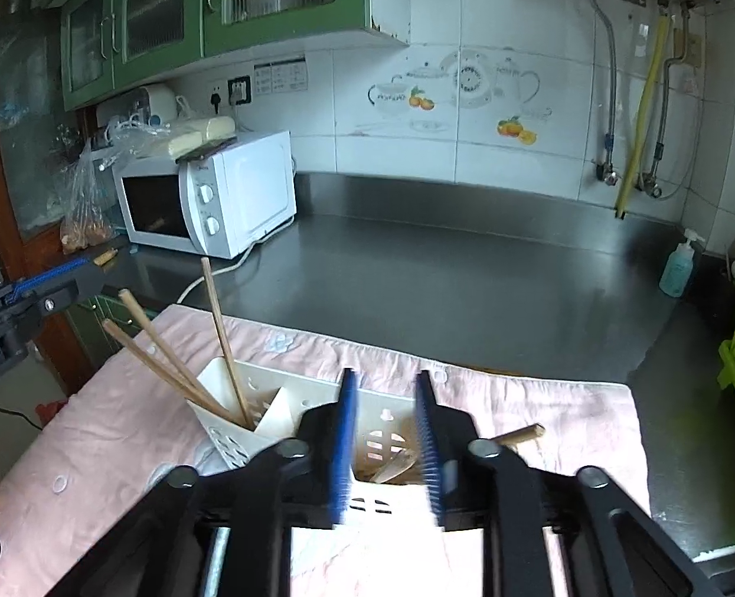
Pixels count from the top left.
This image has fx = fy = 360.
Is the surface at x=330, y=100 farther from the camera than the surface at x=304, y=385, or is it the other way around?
The surface at x=330, y=100
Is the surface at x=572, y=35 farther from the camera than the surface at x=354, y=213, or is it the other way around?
The surface at x=354, y=213
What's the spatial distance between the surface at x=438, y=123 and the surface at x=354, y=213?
346 millimetres
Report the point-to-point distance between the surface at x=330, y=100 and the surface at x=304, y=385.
839 millimetres
